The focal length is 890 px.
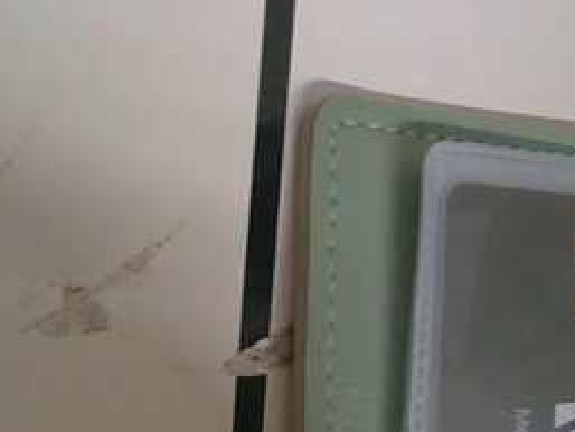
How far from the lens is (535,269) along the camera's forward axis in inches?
4.50

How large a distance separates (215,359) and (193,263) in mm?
11

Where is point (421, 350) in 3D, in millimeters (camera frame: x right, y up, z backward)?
(17, -17, -108)

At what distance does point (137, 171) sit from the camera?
98 mm

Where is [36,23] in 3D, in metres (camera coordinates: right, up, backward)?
(-0.025, 0.020, -0.094)

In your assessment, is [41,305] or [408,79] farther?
[408,79]

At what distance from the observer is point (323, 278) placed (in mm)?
107

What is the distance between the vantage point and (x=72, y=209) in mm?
95

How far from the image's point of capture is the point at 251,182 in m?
0.104

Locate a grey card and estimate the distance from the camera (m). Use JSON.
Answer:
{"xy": [564, 365], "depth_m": 0.114}

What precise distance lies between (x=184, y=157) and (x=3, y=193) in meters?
0.020

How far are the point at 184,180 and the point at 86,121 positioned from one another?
0.012 metres

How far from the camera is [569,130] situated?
0.416 ft

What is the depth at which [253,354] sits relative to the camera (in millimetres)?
103

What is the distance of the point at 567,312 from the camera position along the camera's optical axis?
0.378 ft

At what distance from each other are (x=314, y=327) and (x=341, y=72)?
0.104 ft

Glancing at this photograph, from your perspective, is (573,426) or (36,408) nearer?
(36,408)
